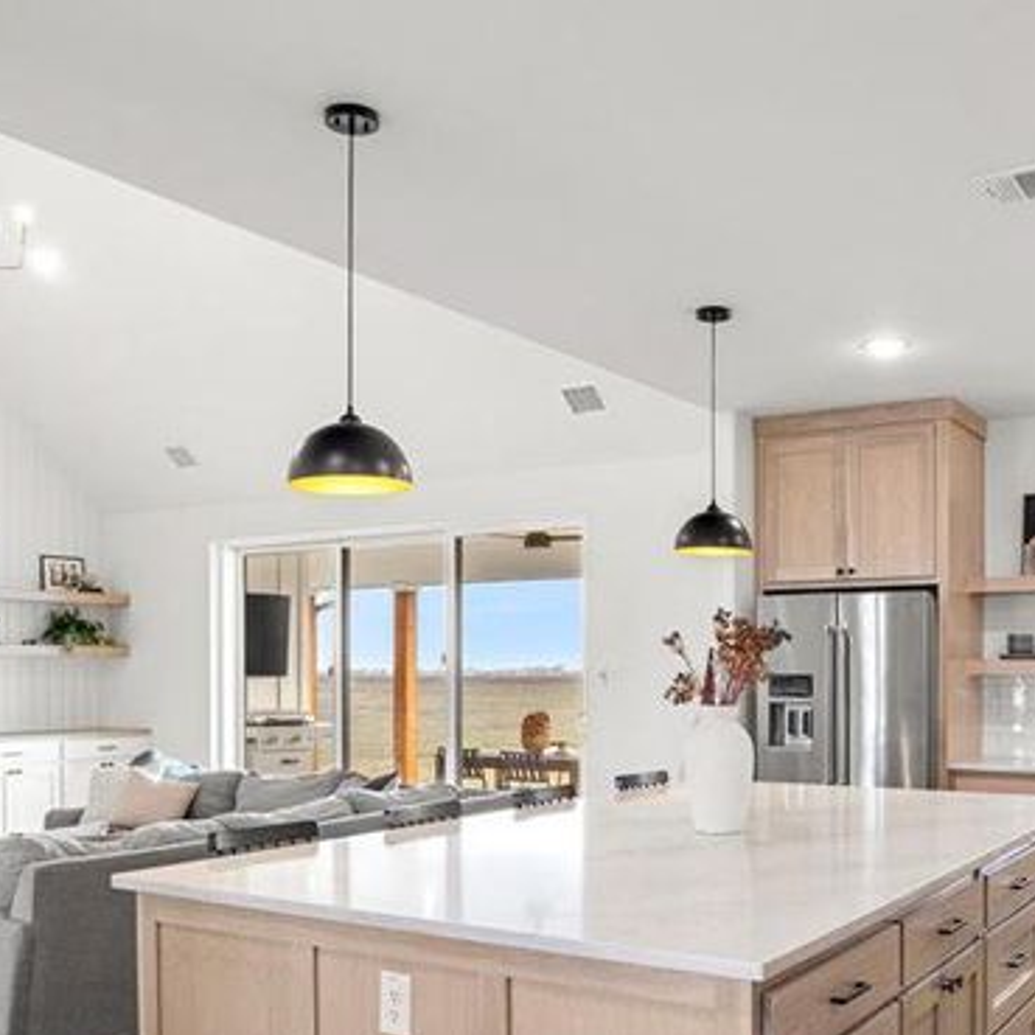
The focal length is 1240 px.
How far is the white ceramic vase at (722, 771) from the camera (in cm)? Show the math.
Endpoints: (718, 705), (718, 835)
Actual span ≈ 35.1 cm
Apparent span = 835 - 705 = 130 px
Distance = focal length * actual span / apparent span = 1240 * 35.1 / 130 = 334.8 cm
